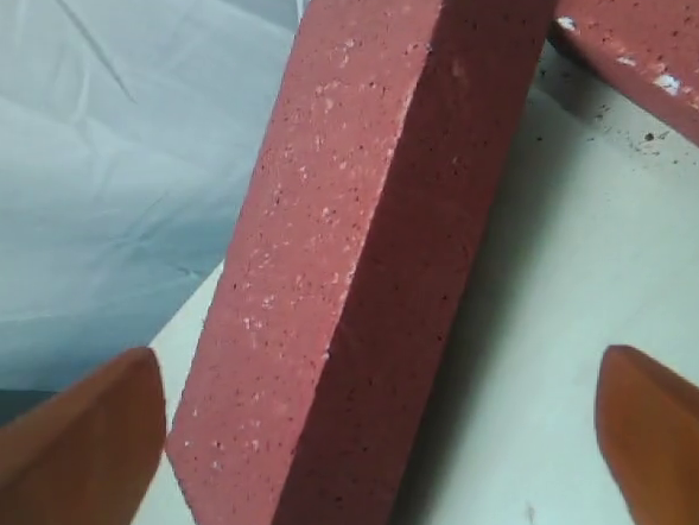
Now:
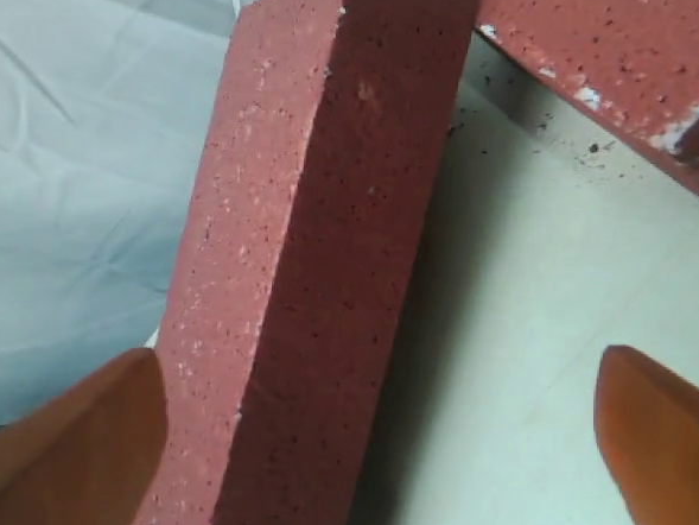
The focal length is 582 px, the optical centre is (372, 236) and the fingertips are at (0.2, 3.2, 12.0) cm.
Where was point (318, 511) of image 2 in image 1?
[384, 452]
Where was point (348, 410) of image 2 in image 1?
[416, 359]
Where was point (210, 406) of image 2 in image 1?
[289, 351]
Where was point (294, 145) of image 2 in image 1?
[390, 114]
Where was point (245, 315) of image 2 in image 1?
[331, 267]
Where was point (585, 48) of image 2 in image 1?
[665, 40]
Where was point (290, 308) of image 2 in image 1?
[378, 261]
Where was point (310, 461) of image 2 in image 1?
[381, 403]
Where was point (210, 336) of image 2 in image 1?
[286, 290]
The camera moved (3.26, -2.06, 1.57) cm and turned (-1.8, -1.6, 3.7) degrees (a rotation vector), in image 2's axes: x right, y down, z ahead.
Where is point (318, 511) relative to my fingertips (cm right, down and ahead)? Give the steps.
Same point in image 1: (384, 452)
Lens distortion: small
Corrected for the turn = (384, 452) rotated by (1.8, 1.6, -3.7) degrees = (413, 430)
Disparity in x = 413 - 318 = 95 px
Pixels from centre = 413 - 372 = 41 px
Depth = (focal length * move right - pixels from centre * move ahead) / disparity = (582 * 3.26 - 41 * 1.57) / 95 = (1897.32 - 64.37) / 95 = 1832.95 / 95 = 19.3 cm
Right of the camera ≈ -1.8 cm
Down from the camera ≈ 9.0 cm
From the fingertips = (right, down, depth) - fingertips = (-1.8, 9.0, 19.3) - (0.2, 3.2, 12.0) = (-2.0, 5.8, 7.3) cm
Would the fingertips close on that exact spot? no
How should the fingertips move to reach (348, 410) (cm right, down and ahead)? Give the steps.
Same point in image 1: (416, 359)
Lens distortion: small
Corrected for the turn = (416, 359) rotated by (1.8, 1.6, -3.7) degrees = (439, 337)
Disparity in x = 439 - 348 = 91 px
Pixels from centre = 439 - 372 = 67 px
Depth = (focal length * move right - pixels from centre * move ahead) / disparity = (582 * 3.26 - 67 * 1.57) / 91 = (1897.32 - 105.19) / 91 = 1792.13 / 91 = 19.7 cm
Right of the camera = (x - centre x) * depth / focal length = (348 - 372) * 19.7 / 582 = -0.8 cm
Down from the camera = (y - centre y) * depth / focal length = (410 - 236) * 19.7 / 582 = 5.9 cm
From the fingertips = (right, down, depth) - fingertips = (-0.8, 5.9, 19.7) - (0.2, 3.2, 12.0) = (-1.0, 2.7, 7.7) cm
Would the fingertips close on that exact spot? no
